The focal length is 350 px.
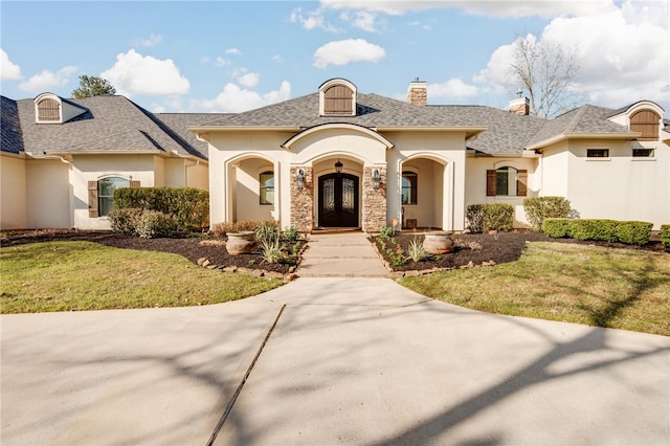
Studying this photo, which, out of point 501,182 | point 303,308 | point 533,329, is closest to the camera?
point 533,329

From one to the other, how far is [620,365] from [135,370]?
489 cm

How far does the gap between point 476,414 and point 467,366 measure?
0.82m

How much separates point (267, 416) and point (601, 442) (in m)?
2.40

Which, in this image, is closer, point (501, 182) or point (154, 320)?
point (154, 320)

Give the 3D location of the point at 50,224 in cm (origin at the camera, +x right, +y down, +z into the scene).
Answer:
(-1255, 7, 1538)

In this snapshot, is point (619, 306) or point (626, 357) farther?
point (619, 306)

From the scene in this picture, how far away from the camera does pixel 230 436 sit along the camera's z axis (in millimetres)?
2469

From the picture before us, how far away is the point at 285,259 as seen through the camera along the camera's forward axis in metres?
8.38

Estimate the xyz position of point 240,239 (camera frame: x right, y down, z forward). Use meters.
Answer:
(-2.35, 0.40, 8.62)

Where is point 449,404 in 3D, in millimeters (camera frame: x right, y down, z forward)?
(934, 1479, 2836)

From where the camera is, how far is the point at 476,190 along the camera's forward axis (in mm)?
15758

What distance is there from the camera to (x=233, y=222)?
555 inches

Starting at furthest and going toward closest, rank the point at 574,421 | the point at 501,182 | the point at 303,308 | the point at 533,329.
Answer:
the point at 501,182
the point at 303,308
the point at 533,329
the point at 574,421

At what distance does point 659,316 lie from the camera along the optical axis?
500 cm

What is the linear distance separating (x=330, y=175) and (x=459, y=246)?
24.4 feet

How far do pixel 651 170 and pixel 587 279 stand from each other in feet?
35.0

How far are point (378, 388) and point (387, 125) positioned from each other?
11.4 m

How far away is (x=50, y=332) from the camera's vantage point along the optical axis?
443 cm

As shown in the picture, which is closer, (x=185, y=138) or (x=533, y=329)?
(x=533, y=329)

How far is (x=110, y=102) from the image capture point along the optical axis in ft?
60.5

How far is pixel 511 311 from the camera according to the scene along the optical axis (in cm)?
520

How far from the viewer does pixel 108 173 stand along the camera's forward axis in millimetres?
14523
